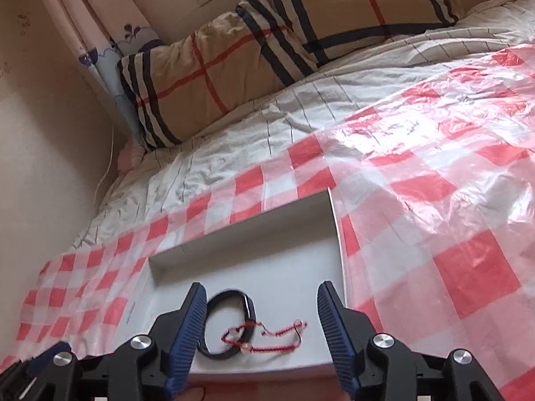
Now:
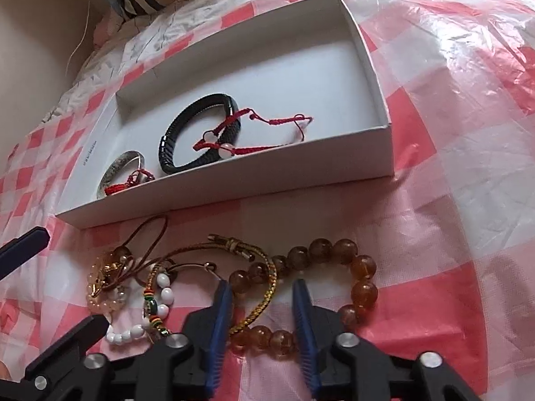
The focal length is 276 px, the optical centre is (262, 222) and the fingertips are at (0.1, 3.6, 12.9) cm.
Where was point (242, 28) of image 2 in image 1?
[253, 222]
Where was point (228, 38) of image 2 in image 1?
[242, 229]
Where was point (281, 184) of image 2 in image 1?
[284, 380]
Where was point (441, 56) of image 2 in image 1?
[404, 268]
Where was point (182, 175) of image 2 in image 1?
[217, 373]
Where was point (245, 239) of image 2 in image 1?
out of view
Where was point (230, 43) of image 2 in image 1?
[245, 232]
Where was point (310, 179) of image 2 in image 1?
[303, 378]
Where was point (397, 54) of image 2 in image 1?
[373, 259]
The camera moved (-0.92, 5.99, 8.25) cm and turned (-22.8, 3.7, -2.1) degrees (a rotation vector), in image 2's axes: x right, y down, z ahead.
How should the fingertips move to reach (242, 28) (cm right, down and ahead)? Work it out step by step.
Same point in image 1: (253, 222)
Lens distortion: too large to triangulate
Estimated depth: about 21.8 cm
Right of the camera: about -1.9 cm
Down from the camera: about -18.8 cm
Offset = (right, down, depth) - fingertips = (-1.9, -18.8, 21.8) - (0.1, 3.6, 12.9) = (-2.0, -22.4, 8.9) cm
Between the fingers? no
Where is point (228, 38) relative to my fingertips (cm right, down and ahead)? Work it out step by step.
Same point in image 1: (242, 229)
Lens distortion: too large to triangulate
Estimated depth: about 22.8 cm
Right of the camera: about -3.4 cm
Down from the camera: about -18.4 cm
Offset = (right, down, depth) - fingertips = (-3.4, -18.4, 22.8) - (0.1, 3.6, 12.9) = (-3.5, -22.0, 9.9) cm
Between the fingers? no
